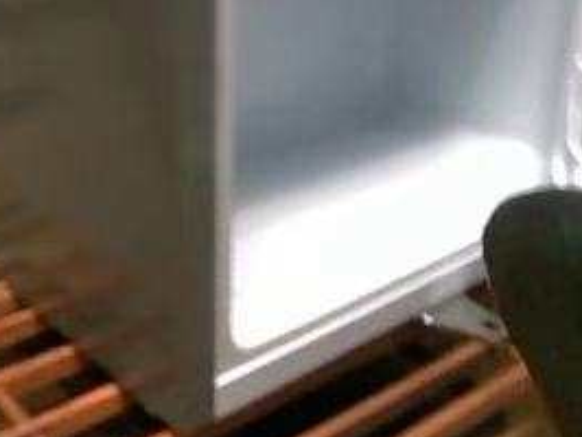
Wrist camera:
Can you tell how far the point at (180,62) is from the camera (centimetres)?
40.7cm

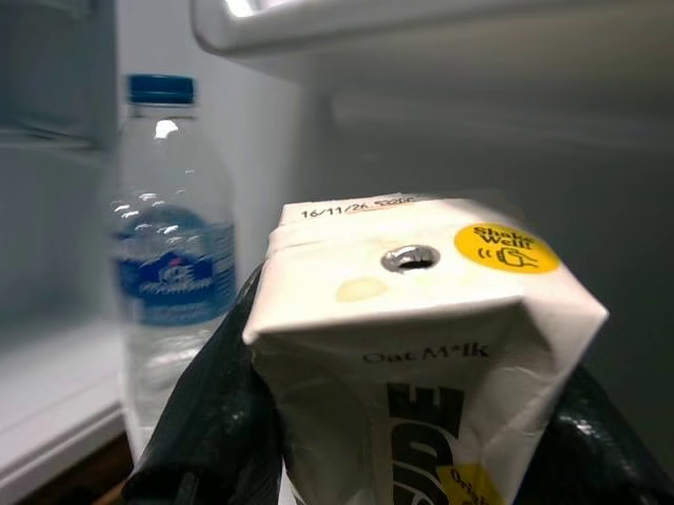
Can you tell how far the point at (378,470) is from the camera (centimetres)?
7.0cm

